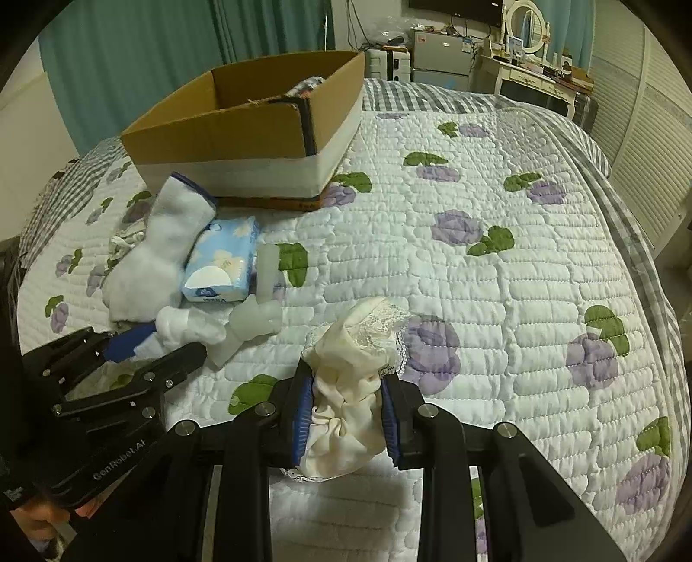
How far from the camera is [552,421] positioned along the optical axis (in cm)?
10.6

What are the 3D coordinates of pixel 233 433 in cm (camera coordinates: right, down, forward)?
(-3.2, 4.1, 6.3)

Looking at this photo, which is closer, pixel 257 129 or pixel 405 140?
pixel 257 129

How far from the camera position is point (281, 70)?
0.240m

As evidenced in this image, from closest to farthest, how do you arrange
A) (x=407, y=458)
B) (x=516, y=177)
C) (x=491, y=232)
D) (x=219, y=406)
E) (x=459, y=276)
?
1. (x=407, y=458)
2. (x=219, y=406)
3. (x=459, y=276)
4. (x=491, y=232)
5. (x=516, y=177)

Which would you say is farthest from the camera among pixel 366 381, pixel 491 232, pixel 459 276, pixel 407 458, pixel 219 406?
pixel 491 232

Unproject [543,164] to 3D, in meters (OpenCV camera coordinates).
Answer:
(0.210, -0.133, 0.201)

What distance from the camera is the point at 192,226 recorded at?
0.170m

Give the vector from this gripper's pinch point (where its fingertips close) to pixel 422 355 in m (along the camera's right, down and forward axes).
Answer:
(0.040, -0.001, 0.008)

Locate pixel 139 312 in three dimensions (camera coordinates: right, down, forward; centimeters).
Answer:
(-14.4, 1.5, 14.5)

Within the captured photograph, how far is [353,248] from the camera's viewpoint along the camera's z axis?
0.189 meters

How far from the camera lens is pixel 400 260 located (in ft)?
0.580

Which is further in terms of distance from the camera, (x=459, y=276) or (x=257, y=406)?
(x=459, y=276)

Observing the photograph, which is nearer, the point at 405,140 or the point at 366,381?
the point at 366,381

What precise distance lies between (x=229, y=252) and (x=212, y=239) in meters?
0.022

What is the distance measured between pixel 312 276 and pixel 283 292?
2.3 cm

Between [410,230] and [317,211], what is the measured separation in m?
0.082

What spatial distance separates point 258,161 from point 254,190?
3.5 cm

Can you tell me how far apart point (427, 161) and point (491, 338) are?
202 millimetres

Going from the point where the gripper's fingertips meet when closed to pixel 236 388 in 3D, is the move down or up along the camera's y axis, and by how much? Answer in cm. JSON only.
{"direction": "down", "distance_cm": 2.3}

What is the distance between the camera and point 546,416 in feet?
0.358

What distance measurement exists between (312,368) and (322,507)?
0.079 meters

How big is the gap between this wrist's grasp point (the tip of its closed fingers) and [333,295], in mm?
54

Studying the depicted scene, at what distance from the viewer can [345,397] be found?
0.094m

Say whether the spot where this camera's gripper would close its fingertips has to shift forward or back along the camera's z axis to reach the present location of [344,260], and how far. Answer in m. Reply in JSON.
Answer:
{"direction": "forward", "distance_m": 0.056}

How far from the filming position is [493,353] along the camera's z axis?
0.133 metres

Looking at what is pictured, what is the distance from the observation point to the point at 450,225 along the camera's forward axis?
194 millimetres
